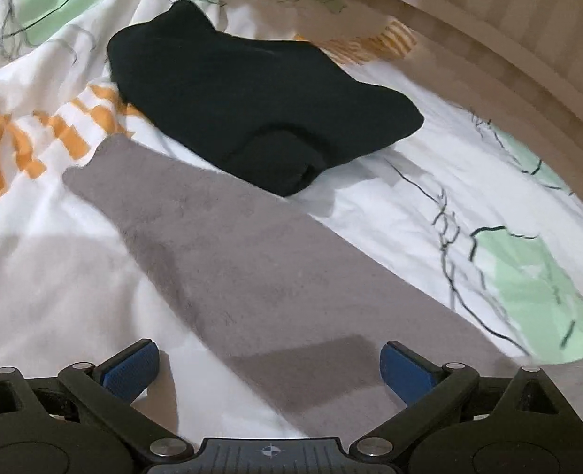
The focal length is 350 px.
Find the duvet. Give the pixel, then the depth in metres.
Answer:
(40, 256), 0.133 metres

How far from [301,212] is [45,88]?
23.0 centimetres

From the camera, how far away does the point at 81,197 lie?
166 millimetres

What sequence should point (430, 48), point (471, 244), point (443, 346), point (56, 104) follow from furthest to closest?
point (430, 48), point (471, 244), point (56, 104), point (443, 346)

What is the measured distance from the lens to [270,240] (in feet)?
0.600

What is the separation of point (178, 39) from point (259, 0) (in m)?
0.353

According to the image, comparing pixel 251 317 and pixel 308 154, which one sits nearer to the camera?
pixel 251 317

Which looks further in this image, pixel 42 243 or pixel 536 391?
pixel 42 243

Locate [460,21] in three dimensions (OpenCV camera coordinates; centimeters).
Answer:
(48.5, -61.7, 76.2)

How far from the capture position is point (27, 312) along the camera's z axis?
11.3 centimetres

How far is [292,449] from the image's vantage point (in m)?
0.057

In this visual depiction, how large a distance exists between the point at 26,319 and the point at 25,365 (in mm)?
22

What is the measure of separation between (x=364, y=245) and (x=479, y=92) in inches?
32.30

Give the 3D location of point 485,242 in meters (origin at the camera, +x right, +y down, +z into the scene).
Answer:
(0.192, 0.002, 0.306)

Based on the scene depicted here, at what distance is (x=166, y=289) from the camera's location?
147 millimetres

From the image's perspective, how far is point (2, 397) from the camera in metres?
0.060

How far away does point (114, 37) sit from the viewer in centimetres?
25.2

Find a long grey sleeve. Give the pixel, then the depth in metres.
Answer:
(237, 260), 0.168 metres

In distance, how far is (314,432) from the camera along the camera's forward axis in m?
0.122

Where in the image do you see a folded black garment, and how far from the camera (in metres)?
(256,105), 0.227 metres
